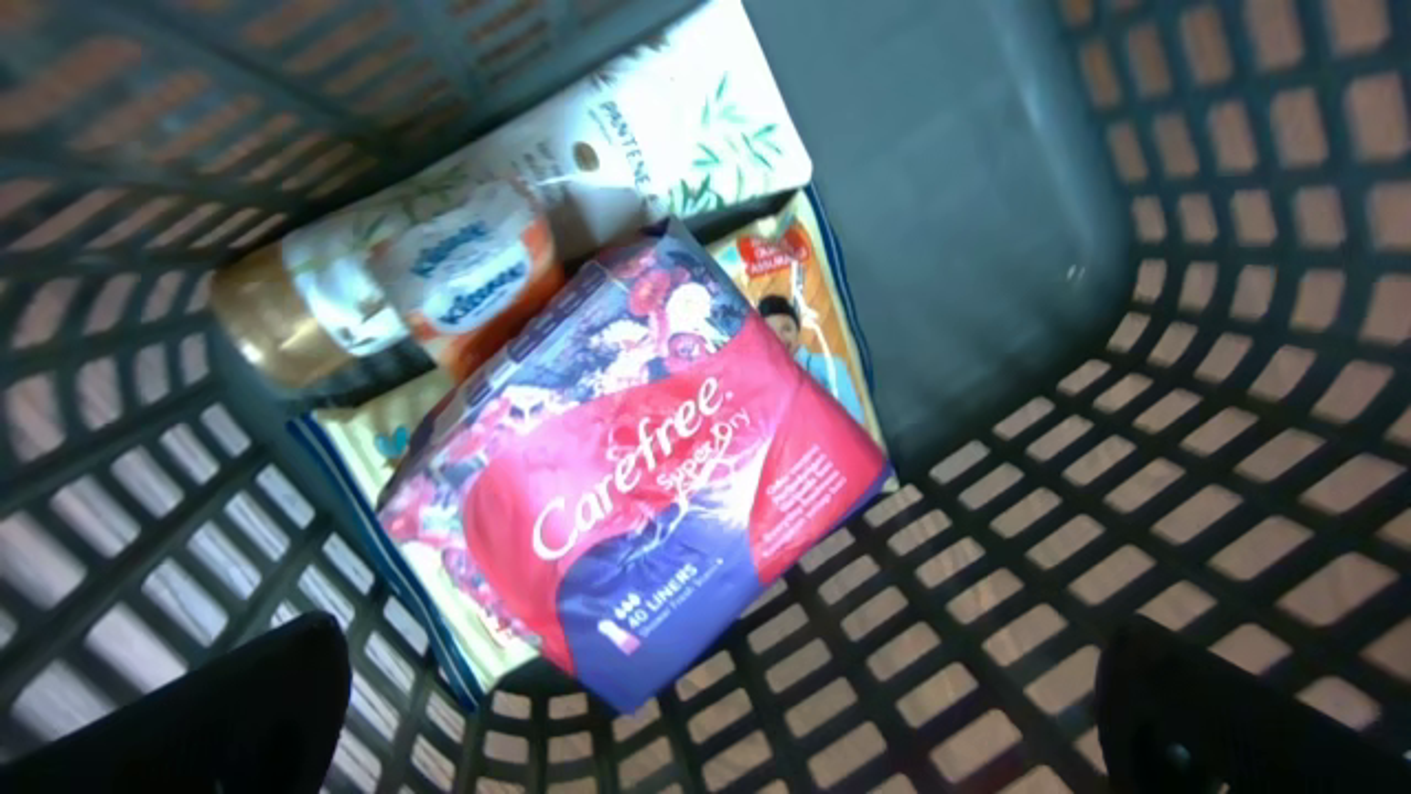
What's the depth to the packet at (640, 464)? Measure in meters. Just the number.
0.223
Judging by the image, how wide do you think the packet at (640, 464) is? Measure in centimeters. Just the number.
12.6
